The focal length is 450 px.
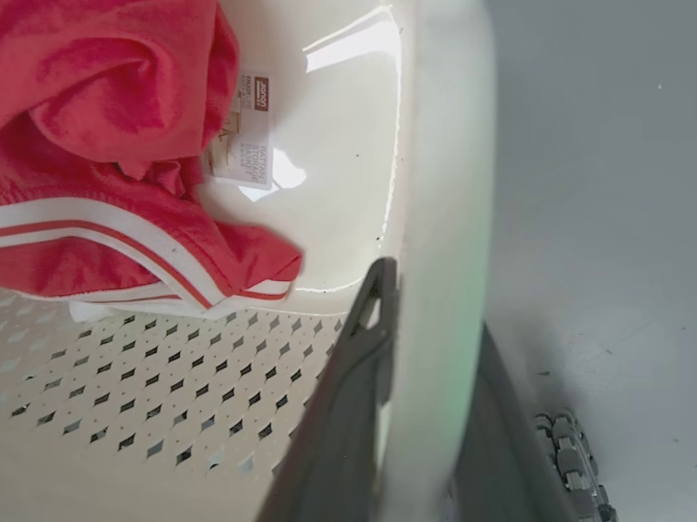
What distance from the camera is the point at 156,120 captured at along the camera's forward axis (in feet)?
0.632

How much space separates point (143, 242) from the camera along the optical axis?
0.217 m

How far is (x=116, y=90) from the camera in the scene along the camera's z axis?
0.613ft

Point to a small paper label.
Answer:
(248, 131)

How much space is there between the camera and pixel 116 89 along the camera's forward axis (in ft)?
0.612

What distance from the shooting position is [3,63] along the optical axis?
0.570ft

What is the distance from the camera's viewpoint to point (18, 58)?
0.173m

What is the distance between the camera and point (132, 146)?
19.5 cm

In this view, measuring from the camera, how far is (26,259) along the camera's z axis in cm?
20.5
